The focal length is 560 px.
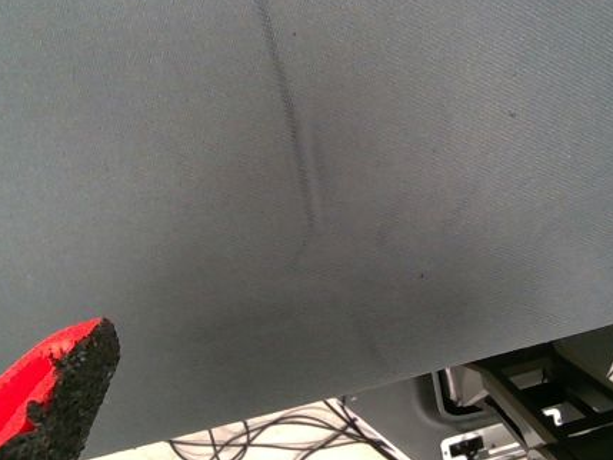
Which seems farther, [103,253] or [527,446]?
[527,446]

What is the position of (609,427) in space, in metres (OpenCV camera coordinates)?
(0.257, 0.168, 0.457)

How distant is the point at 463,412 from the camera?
2.769ft

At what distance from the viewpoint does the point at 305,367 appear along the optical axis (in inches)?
7.55

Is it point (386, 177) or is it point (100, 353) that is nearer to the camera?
point (100, 353)

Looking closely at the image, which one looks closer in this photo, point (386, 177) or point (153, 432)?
point (386, 177)

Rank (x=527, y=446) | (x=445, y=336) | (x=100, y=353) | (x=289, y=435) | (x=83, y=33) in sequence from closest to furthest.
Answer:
(x=100, y=353), (x=83, y=33), (x=445, y=336), (x=527, y=446), (x=289, y=435)

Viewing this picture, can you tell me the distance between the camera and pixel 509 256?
185 millimetres

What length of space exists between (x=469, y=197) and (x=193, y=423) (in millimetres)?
121

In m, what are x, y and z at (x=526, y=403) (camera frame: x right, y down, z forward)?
(0.233, 0.184, 0.578)

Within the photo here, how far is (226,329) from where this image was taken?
18.5 centimetres

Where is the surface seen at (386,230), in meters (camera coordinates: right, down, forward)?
(0.026, 0.000, 0.178)

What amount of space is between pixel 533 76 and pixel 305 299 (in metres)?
0.101

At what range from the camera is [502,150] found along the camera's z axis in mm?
173

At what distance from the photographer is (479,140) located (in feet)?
0.561

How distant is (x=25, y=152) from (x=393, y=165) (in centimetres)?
10.7

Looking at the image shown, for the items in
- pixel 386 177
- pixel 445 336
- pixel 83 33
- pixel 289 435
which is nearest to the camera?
pixel 83 33

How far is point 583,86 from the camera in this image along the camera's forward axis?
16.8 cm

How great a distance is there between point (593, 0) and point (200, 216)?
0.445 feet

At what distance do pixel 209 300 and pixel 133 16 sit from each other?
87 mm

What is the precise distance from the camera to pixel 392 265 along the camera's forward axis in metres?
0.182

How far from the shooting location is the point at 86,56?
0.505 feet

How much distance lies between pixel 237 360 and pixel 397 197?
76mm
